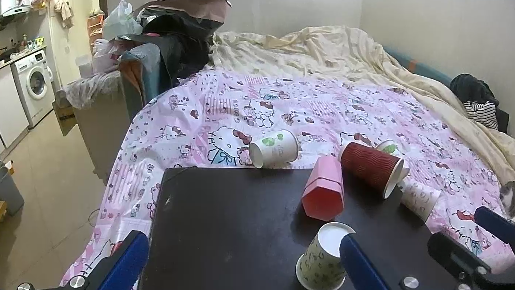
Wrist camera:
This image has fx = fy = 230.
(1) Suppose the robot wants the ribbed red cup at x=379, y=169 to leave its view as fast as possible. Should it rotate the camera right or left?
A. left
B. right
Solution: A. left
(2) If you're looking at the ribbed red cup at x=379, y=169 in the image and want to look at the white cup at x=277, y=147 next, which way do you shift your gaze, right or left?
A. right
B. left
Solution: B. left
